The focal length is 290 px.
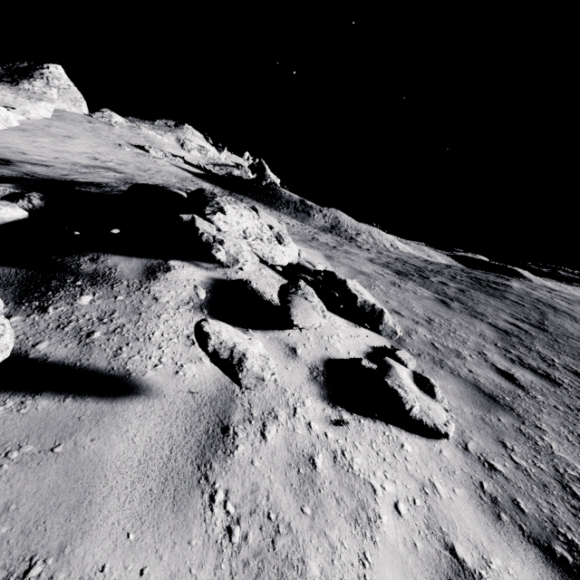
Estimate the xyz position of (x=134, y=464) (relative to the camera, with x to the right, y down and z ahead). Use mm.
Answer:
(-928, 1042, 1731)

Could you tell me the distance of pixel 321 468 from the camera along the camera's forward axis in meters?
2.20

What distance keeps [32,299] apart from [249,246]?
2.41m

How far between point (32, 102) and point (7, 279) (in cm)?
3907

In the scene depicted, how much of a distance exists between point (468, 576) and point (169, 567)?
6.24ft

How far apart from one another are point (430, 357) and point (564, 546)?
275 centimetres

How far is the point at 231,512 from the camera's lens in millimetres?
1714

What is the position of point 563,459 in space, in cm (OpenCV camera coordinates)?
(309, 192, 328)

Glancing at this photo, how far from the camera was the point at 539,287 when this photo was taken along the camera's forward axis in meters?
18.5

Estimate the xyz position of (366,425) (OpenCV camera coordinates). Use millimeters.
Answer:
(737, 1304, 2791)

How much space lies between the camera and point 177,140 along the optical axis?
4856cm

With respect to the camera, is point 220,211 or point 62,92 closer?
point 220,211

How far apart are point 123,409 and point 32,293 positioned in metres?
1.79

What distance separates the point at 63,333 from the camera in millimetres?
2479

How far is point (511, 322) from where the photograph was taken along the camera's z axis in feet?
27.5

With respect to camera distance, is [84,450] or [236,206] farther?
[236,206]

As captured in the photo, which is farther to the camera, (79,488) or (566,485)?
(566,485)

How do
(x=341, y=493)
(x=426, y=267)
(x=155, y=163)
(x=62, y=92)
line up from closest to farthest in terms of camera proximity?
(x=341, y=493) → (x=426, y=267) → (x=155, y=163) → (x=62, y=92)

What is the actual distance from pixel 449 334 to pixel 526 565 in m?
4.50

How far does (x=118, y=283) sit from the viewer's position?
3.34 metres

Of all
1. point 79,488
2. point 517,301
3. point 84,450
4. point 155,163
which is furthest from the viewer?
point 155,163

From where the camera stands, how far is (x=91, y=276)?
10.9ft

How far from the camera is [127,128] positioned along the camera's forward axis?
4228 cm
